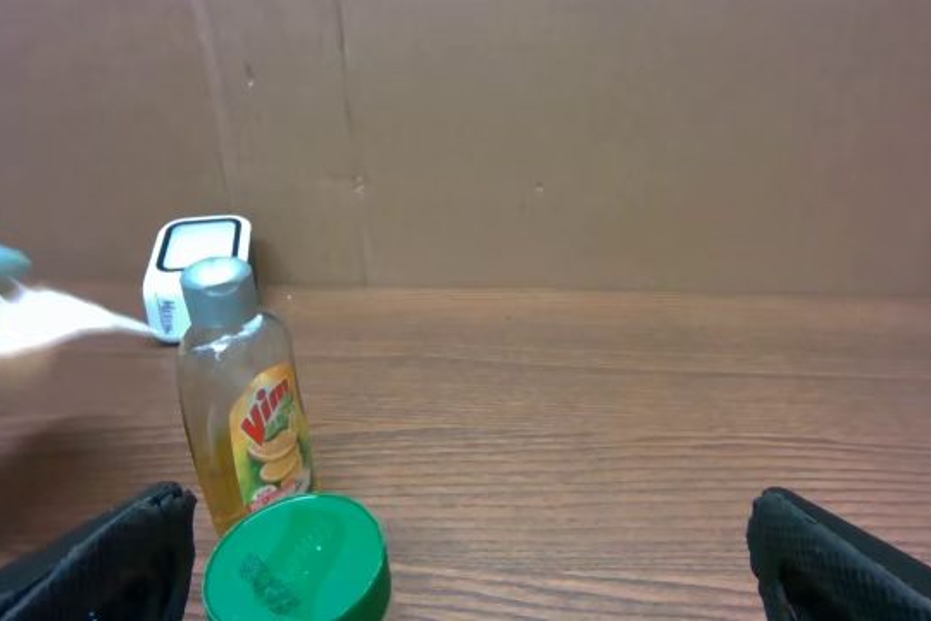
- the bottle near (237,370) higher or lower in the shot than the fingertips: higher
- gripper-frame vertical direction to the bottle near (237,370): down
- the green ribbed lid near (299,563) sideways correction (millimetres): left 69
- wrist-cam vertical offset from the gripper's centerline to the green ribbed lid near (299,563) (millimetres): down 101
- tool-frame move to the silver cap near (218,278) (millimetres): left 121, then down 21, then forward 162
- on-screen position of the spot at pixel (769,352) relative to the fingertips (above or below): above
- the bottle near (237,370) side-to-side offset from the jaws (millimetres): left 116
